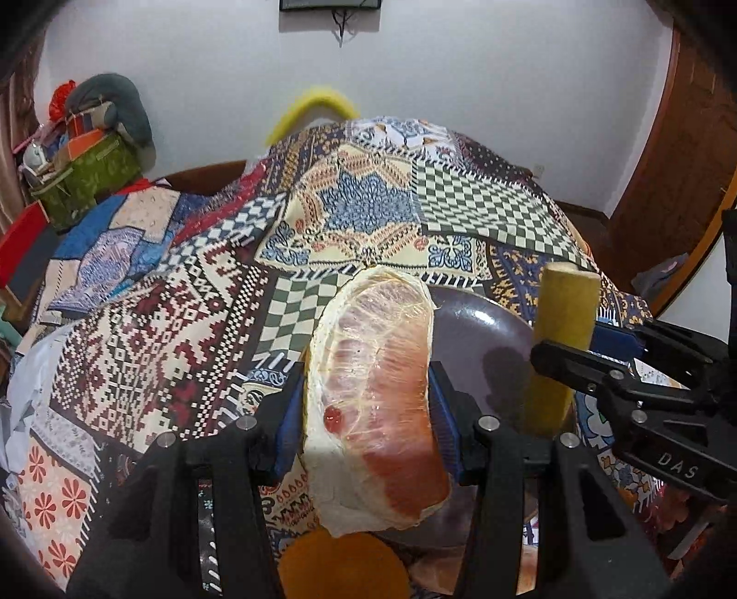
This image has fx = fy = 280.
The segment joining the point at <527, 342> and the peeled pomelo segment @ <373, 396> has a length of 159 mm.
From where the picture was taken, the peeled pomelo segment @ <373, 396> is about 99 mm away.
From the viewpoint of this photo, the point at <428, 307> is 129 mm away.
The straight-line distance between the point at <294, 234> and the point at <496, 155> is 440 mm.
From where the picture was taken, the point at <294, 234> is about 296 mm away.
The depth of the point at <527, 342> is 198 mm.
